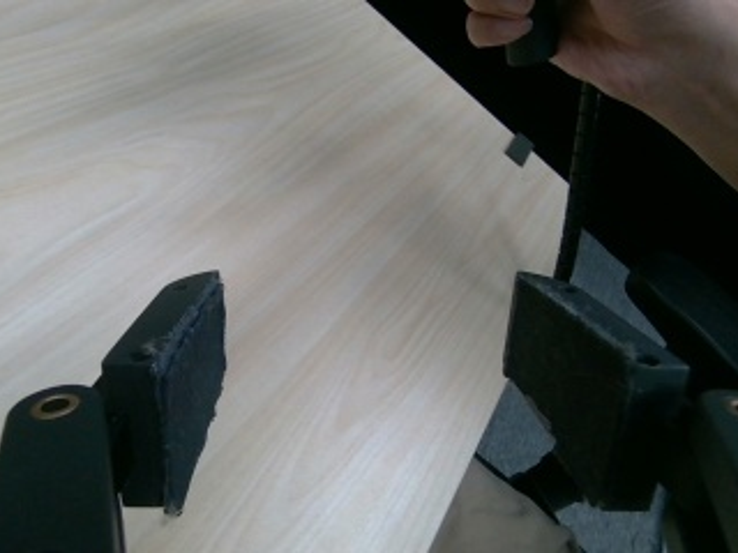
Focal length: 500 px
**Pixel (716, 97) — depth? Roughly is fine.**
approximately 24 centimetres

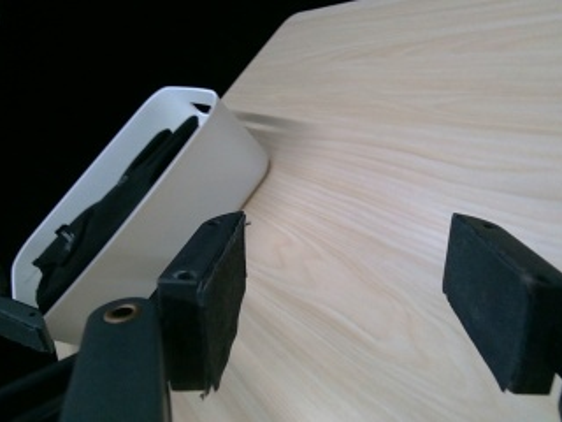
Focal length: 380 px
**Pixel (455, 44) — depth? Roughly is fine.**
approximately 34 centimetres

